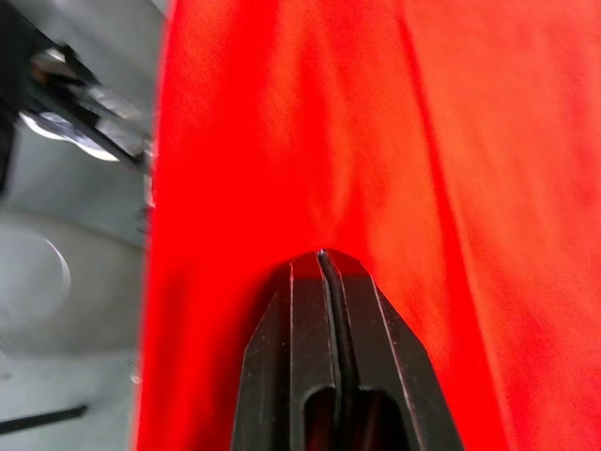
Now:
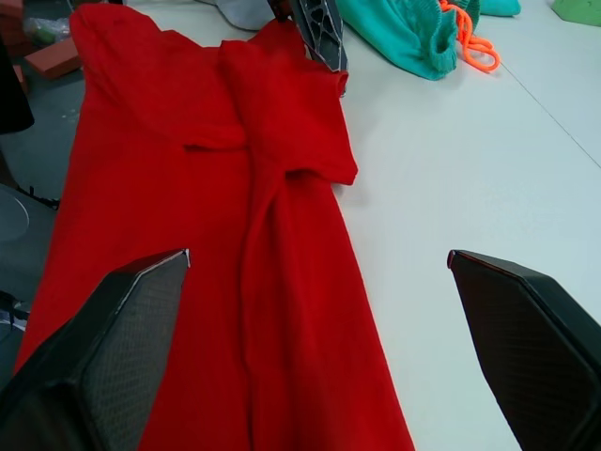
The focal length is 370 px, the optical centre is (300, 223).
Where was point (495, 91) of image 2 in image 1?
out of view
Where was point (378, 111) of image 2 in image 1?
out of view
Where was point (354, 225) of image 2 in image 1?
out of view
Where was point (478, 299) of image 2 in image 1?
on the gripper
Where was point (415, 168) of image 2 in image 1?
out of view
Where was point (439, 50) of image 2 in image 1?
out of view
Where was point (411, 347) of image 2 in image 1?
out of view
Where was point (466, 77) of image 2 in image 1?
out of view
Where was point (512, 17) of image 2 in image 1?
out of view
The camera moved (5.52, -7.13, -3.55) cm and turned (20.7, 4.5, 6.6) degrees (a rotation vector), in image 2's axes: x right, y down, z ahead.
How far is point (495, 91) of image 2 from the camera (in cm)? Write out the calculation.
In image 1: out of view, so can't triangulate
Depth ≈ 36.1 cm
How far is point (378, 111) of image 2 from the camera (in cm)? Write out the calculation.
In image 1: out of view, so can't triangulate
Depth ≈ 31.1 cm
